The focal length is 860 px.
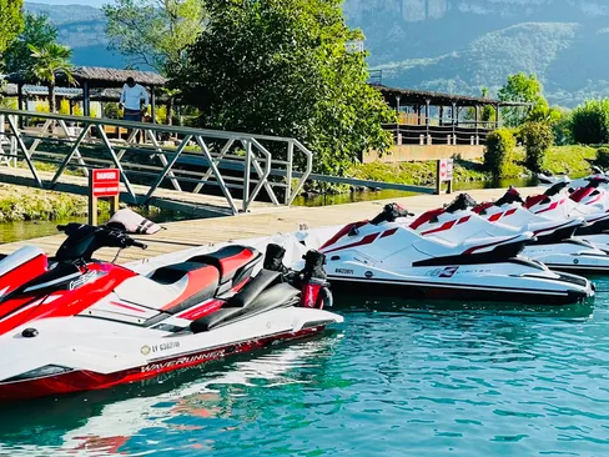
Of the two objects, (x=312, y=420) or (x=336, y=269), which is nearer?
(x=312, y=420)

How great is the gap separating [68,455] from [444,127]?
4568 centimetres

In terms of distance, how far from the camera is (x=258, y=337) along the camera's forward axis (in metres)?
8.30

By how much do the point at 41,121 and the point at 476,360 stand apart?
38.9m

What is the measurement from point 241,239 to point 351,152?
17101 millimetres

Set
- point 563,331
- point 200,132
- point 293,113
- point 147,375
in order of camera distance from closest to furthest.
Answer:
point 147,375
point 563,331
point 200,132
point 293,113

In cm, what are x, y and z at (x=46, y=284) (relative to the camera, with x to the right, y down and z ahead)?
(-192, 41, 644)

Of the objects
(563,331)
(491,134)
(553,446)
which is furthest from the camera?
(491,134)

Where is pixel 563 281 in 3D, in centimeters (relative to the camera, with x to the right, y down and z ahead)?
(336, 69, 1125)

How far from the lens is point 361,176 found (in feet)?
116

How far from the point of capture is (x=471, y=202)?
1265 cm

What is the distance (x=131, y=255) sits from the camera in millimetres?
10745

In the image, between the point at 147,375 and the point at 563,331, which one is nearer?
the point at 147,375

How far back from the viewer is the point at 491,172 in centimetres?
4567

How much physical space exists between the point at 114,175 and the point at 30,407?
5003 millimetres

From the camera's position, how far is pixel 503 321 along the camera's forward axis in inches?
411

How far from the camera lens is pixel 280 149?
89.6ft

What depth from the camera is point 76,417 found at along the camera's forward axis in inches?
263

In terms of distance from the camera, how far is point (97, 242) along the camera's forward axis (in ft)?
22.0

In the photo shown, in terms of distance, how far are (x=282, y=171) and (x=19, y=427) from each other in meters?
11.3

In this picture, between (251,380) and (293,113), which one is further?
(293,113)

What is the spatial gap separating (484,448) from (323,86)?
21259 millimetres

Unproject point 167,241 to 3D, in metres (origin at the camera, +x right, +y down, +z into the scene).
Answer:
(-1.86, 0.18, 11.75)
